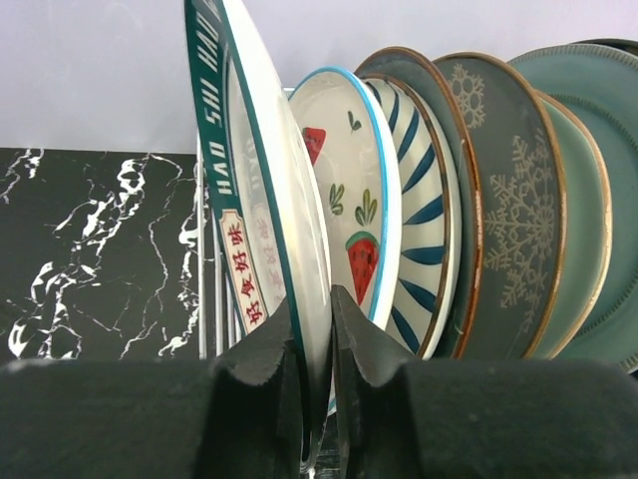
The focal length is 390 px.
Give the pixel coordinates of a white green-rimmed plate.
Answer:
[260,191]

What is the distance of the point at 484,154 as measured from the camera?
21.2 cm

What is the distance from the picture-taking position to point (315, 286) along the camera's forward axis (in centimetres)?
10.4

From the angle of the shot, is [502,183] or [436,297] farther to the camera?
[502,183]

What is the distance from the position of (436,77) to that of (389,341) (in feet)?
0.421

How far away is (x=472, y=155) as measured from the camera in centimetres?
14.9

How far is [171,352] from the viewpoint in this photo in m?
0.304

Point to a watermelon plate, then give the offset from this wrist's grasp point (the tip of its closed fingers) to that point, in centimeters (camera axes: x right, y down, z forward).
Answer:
(350,191), offset (1.6, -4.6, 4.9)

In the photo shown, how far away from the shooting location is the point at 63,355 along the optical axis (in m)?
0.292

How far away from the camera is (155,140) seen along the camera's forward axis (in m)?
0.386

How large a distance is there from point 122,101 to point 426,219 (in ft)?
0.991

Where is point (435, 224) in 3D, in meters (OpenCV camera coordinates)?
(0.048, -0.008, 0.169)

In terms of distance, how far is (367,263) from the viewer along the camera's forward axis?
182mm

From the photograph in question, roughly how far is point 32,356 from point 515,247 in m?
0.337

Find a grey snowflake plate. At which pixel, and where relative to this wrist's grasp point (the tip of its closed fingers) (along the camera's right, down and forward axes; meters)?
(509,191), offset (0.095, -0.046, 0.044)

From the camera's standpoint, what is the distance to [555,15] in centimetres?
30.2

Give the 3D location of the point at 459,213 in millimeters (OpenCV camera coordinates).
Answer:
(55, -12, 157)

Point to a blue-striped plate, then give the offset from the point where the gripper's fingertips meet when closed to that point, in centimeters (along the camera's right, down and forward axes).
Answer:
[424, 200], offset (4.7, -3.9, 2.6)

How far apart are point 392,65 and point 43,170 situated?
0.349 metres

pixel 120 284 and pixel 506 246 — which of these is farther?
pixel 120 284

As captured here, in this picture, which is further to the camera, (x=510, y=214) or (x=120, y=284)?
(x=120, y=284)
